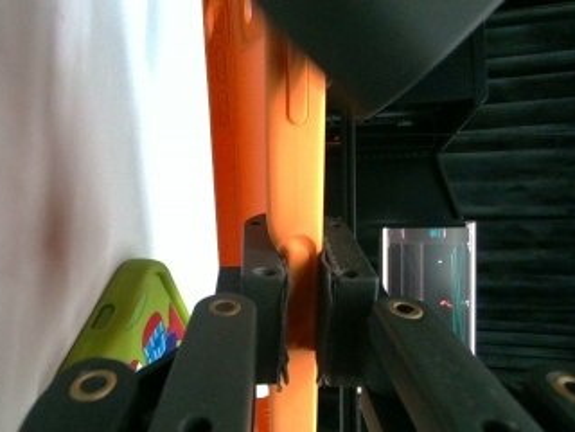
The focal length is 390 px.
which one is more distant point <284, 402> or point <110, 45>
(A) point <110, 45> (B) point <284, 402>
(A) point <110, 45>
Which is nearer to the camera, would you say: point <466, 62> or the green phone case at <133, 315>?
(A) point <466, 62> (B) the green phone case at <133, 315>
(B) the green phone case at <133, 315>
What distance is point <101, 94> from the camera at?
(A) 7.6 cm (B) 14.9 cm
(B) 14.9 cm
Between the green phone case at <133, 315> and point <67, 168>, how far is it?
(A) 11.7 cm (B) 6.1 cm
(B) 6.1 cm
